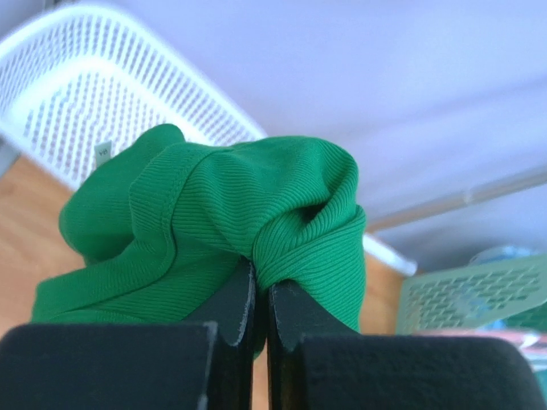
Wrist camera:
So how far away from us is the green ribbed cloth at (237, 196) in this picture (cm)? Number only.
12.0
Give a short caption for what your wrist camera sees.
Green ribbed fabric near laundry baskets
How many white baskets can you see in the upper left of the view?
There is one white basket there.
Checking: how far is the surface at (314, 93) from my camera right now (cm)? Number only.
53.1
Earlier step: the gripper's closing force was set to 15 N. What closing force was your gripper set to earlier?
15 N
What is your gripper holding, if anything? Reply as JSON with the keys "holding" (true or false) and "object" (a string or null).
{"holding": true, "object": "green ribbed fabric"}
